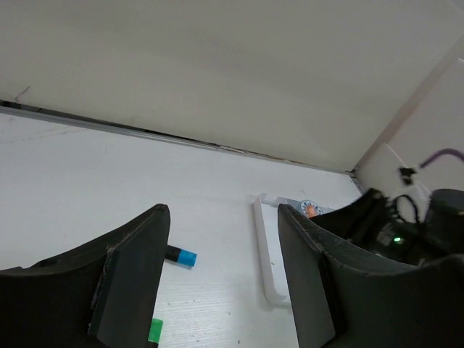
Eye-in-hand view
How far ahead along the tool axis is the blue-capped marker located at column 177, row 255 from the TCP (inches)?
That'd be 5.2 inches.
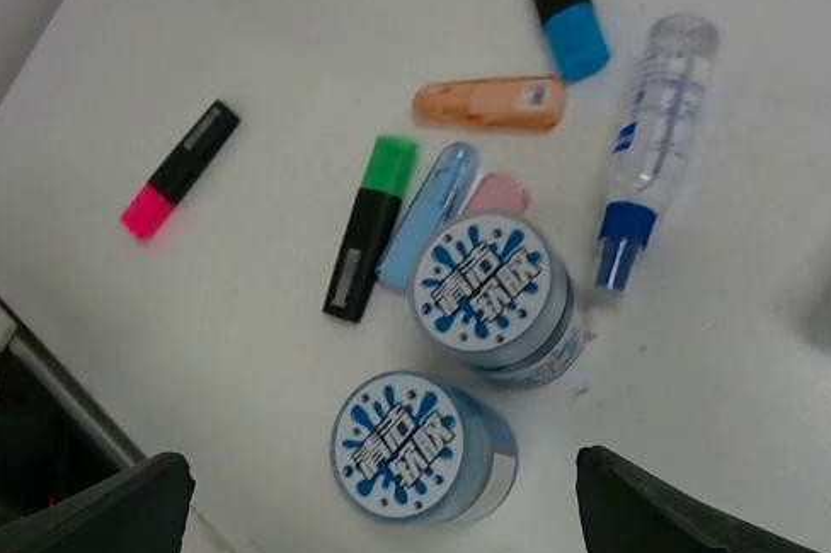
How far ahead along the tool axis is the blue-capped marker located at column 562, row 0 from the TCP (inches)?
That'd be 11.2 inches.
